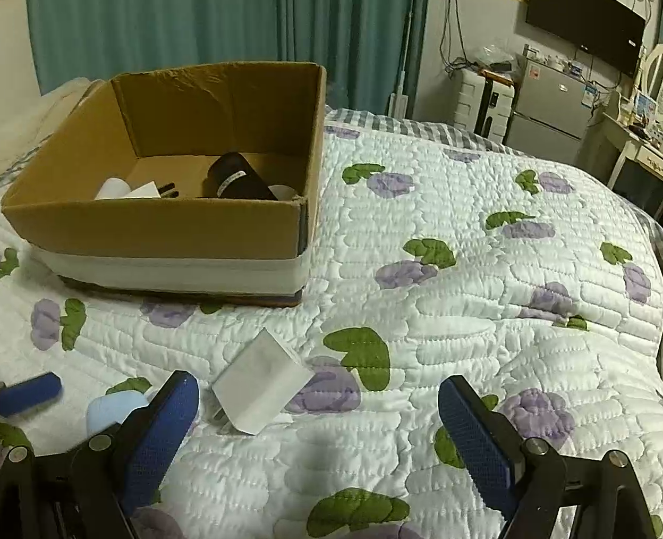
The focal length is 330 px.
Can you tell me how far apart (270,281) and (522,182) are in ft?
0.951

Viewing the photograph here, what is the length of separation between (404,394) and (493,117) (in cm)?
156.1

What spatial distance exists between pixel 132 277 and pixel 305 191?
0.135 m

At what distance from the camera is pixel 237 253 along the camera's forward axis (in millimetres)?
176

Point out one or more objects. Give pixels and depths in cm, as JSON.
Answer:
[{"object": "white charger", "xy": [262, 380], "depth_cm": 16.8}]

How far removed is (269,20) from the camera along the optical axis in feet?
5.210

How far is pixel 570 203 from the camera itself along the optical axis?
0.269 meters

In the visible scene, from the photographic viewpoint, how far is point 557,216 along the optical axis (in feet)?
0.842

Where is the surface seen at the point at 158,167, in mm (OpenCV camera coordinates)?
(-188, -114, 310)

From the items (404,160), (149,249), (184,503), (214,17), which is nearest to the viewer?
(184,503)

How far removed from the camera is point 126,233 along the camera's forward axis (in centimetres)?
15.8

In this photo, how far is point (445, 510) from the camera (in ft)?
0.354

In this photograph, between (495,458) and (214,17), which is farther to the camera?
(214,17)

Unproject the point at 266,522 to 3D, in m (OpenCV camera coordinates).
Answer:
(-0.031, 0.124, 0.124)

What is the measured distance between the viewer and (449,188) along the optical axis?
0.308 metres

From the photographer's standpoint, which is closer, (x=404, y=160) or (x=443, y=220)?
(x=443, y=220)

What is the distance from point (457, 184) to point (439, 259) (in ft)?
0.373

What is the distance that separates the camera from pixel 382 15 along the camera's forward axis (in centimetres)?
152.2
